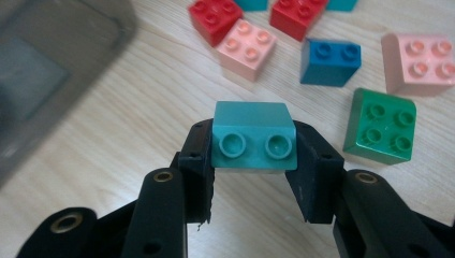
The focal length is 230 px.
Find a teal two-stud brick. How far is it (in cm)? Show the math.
Location: (253, 127)
Endpoints: (213, 134), (295, 136)
Apparent size = sqrt((295 - 213)^2 + (136 - 134)^2) = 82 px
Physical size ≈ 3.3 cm
Depth = focal length * physical size / apparent size = 230 * 3.3 / 82 = 9.3 cm
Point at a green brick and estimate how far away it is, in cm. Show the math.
Location: (380, 134)
Endpoints: (375, 160), (388, 95)
Apparent size = sqrt((388 - 375)^2 + (160 - 95)^2) = 66 px
Physical size ≈ 4.2 cm
Depth = focal length * physical size / apparent size = 230 * 4.2 / 66 = 14.6 cm
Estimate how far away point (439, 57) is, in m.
0.15
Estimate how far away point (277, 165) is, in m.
0.09
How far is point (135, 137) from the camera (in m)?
0.17
